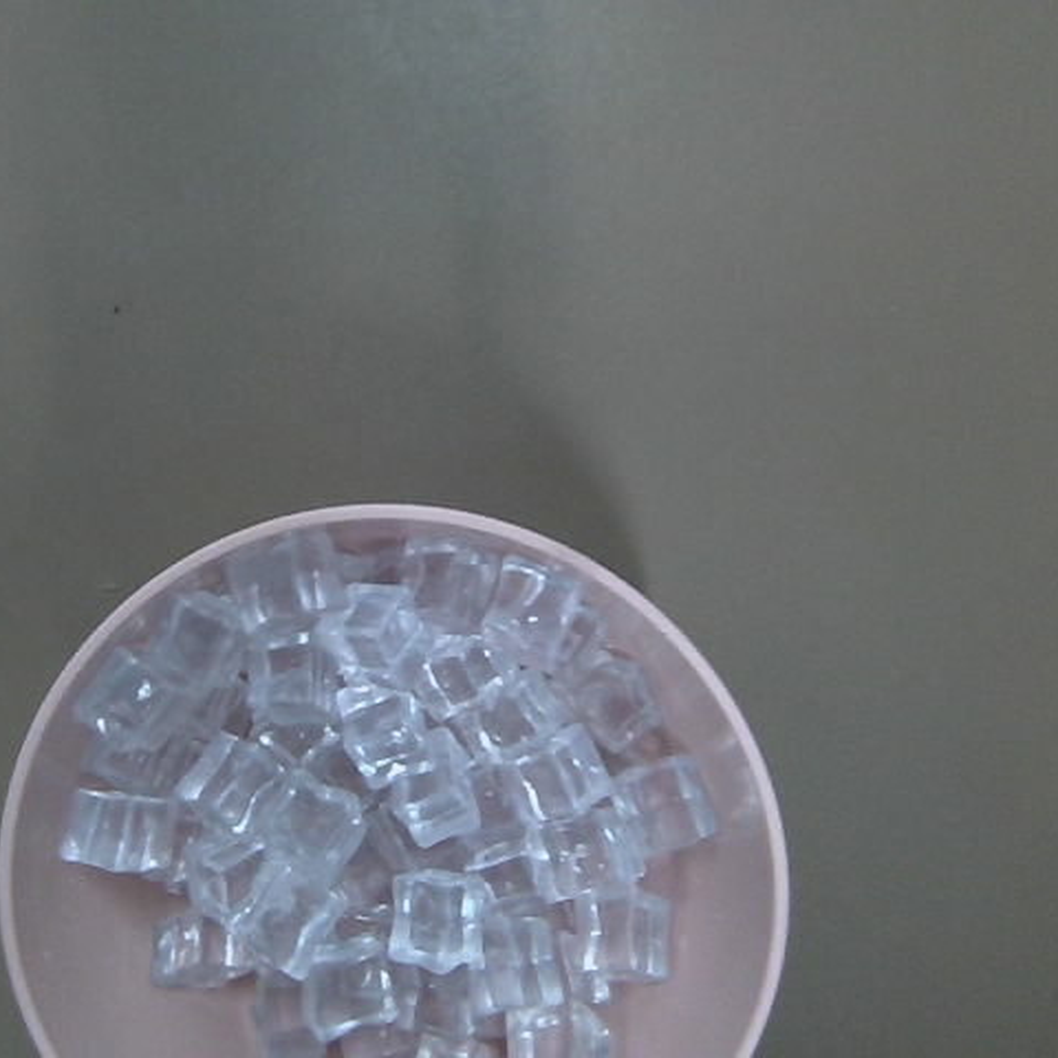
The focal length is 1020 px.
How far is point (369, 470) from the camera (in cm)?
34.3
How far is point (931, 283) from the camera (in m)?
0.332
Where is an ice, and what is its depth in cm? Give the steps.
Pixel: (437, 904)
Edge pixels: (432, 970), (445, 872)
Span in pixels = √((445 - 432)² + (970 - 872)²) = 99 px
Actual span ≈ 2.7 cm
Depth = focal length · actual span / span in pixels = 1020 · 2.7 / 99 = 27.8 cm
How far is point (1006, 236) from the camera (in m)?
0.330
